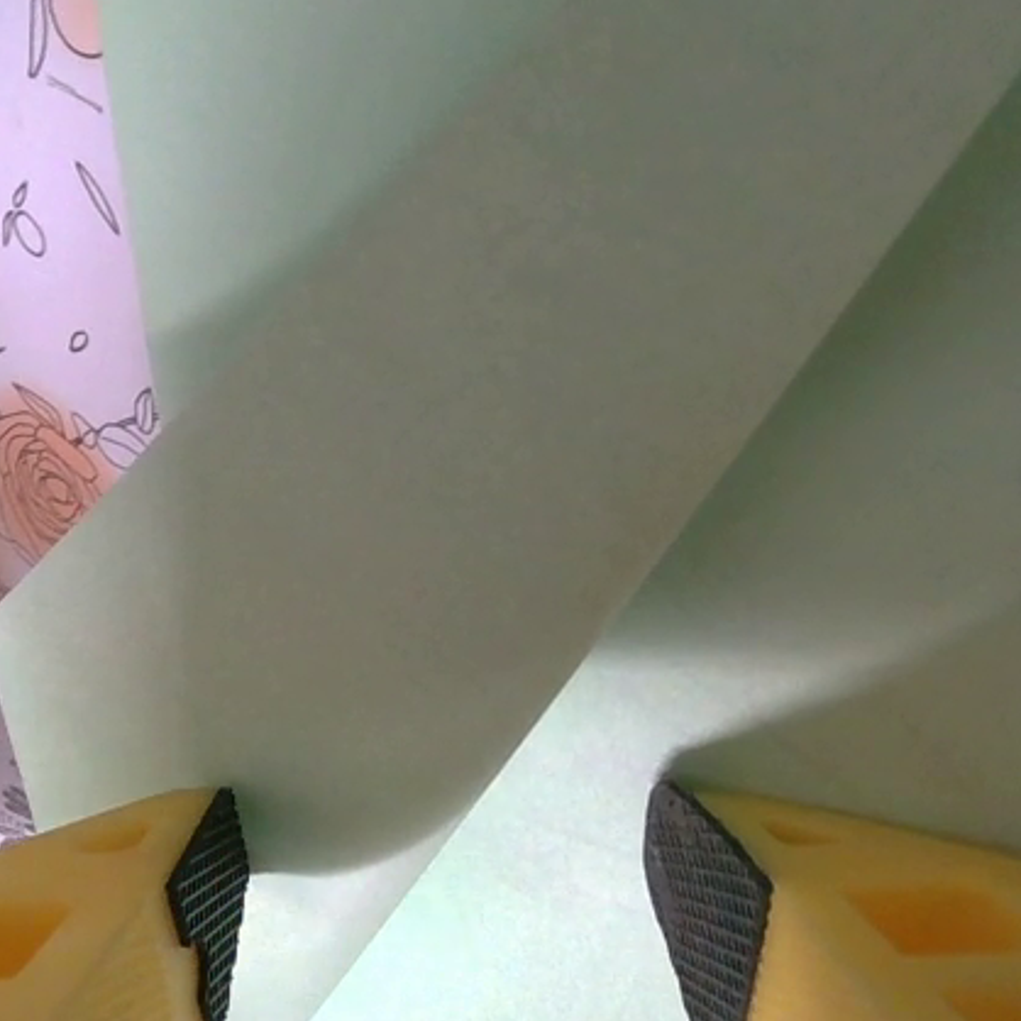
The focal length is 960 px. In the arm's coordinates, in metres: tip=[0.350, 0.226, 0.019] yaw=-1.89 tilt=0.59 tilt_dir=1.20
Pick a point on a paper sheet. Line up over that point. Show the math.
Paper sheet: at (519, 367)
Spot straight below the gripper: (486, 800)
Error right in the picture: about 0.004 m
Error up in the picture: about 0.046 m
Picture right, in the arm's axes = (cos(yaw), sin(yaw)) = (cos(-1.89), sin(-1.89)) = (-0.314, -0.949)
Picture up, in the arm's axes = (-sin(yaw), cos(yaw)) = (0.949, -0.314)
Move = error right * picture right + error up * picture up = 0.004 * (-0.314, -0.949) + 0.046 * (0.949, -0.314) = (0.042, -0.018) m
Target = tip + move = (0.350, 0.226) + (0.042, -0.018) = (0.392, 0.208) m
Length of the move = sqrt(0.042^2 + (-0.018)^2) = 0.046 m
Already lined up (within 0.02 m)? 0.046 >= 0.02, so no
